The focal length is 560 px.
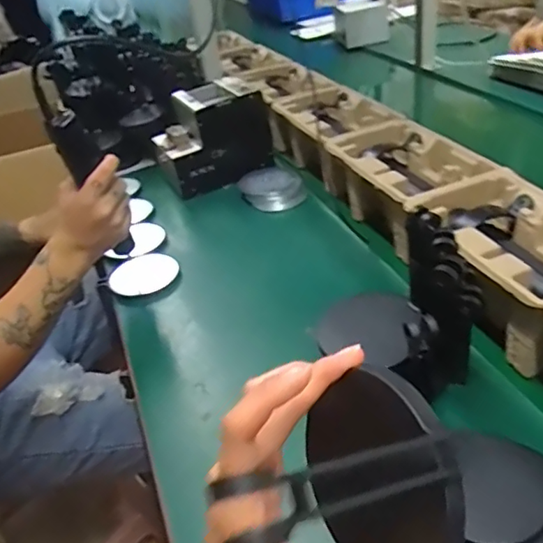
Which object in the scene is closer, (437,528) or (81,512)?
(437,528)

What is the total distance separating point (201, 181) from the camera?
3.131 feet

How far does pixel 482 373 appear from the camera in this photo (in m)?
0.56

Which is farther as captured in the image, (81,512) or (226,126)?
(81,512)

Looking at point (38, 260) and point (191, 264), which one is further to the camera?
point (191, 264)

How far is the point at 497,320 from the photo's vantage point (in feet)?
1.84

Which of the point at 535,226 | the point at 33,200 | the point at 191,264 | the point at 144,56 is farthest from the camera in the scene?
the point at 33,200

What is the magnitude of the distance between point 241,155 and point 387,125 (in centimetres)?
26.5

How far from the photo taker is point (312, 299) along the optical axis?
731 mm

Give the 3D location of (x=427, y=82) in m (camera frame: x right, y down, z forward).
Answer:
(0.392, -0.476, 1.406)

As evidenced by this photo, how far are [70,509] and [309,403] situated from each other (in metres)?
1.29

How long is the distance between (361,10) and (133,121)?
0.82 metres

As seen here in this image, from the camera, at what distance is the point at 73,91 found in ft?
3.63

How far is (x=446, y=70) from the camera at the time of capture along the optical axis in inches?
53.44

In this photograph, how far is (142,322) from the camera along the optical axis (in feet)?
2.41

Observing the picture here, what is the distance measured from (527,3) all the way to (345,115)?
144.0 cm

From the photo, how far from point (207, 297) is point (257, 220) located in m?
0.18

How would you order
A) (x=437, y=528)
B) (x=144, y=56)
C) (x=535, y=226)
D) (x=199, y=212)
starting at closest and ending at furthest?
(x=437, y=528) → (x=535, y=226) → (x=199, y=212) → (x=144, y=56)

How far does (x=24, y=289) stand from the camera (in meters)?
0.67

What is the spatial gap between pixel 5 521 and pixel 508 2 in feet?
7.58

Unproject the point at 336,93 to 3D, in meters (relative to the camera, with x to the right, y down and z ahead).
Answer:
(0.116, -0.318, 0.998)

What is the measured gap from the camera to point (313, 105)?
1.00 metres

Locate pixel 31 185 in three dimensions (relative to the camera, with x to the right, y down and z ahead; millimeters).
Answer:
(-555, -200, 1293)
